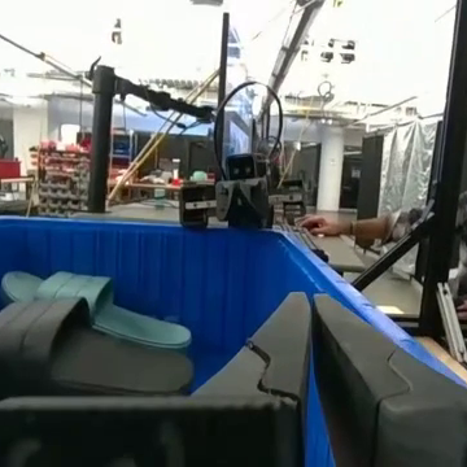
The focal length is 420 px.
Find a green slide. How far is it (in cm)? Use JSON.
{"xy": [136, 328], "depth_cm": 56.6}
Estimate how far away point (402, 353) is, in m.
0.070
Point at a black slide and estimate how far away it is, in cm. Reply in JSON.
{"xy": [30, 350], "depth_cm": 41.3}
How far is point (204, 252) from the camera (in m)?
0.624
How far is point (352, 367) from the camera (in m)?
0.070
